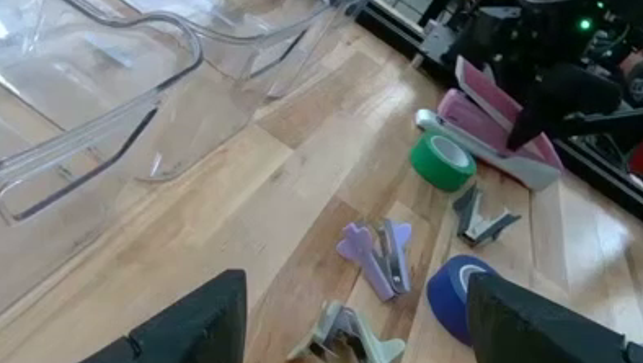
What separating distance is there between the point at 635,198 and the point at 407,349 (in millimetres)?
564

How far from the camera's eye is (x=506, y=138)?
564mm

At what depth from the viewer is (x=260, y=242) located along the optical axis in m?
0.32

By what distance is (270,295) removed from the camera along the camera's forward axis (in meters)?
0.29

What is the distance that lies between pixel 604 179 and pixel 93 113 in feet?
2.16

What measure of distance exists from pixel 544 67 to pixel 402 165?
0.599ft

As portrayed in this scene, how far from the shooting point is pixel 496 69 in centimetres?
56.9

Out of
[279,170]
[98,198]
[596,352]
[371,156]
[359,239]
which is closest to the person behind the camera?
[596,352]

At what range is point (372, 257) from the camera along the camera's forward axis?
34.1cm

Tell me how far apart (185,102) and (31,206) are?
0.514 ft

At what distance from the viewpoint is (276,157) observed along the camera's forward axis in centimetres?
39.5

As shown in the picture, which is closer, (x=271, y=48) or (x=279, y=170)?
(x=279, y=170)

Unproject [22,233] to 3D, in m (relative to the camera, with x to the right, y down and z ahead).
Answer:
(-0.141, 0.024, 0.244)

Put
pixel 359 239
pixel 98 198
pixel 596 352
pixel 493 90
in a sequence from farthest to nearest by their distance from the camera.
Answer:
1. pixel 493 90
2. pixel 359 239
3. pixel 98 198
4. pixel 596 352

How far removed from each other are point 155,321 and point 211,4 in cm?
51.5

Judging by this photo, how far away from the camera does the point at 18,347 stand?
0.20m

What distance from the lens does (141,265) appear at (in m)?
0.26

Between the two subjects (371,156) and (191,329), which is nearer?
(191,329)

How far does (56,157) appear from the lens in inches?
10.83

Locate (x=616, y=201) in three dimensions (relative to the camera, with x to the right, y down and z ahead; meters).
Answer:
(0.404, 0.029, 0.729)

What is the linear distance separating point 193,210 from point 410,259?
0.16 metres

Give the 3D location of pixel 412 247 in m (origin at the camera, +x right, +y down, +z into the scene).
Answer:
(0.067, 0.050, 0.394)

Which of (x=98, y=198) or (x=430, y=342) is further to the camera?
(x=430, y=342)
